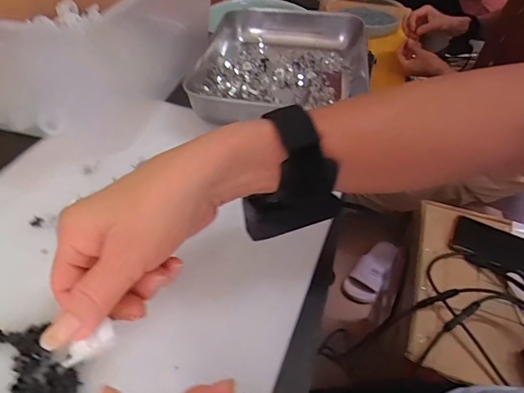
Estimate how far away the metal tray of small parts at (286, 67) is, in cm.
50.5
